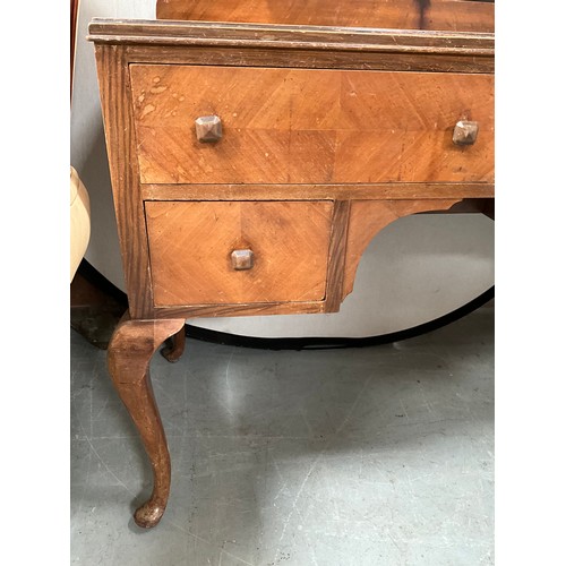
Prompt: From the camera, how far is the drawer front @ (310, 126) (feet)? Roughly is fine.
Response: 4

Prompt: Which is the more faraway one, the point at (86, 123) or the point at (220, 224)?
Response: point at (86, 123)

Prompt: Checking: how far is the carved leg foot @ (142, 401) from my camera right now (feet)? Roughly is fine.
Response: 5

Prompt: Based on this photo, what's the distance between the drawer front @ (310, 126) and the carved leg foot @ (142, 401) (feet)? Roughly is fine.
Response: 2

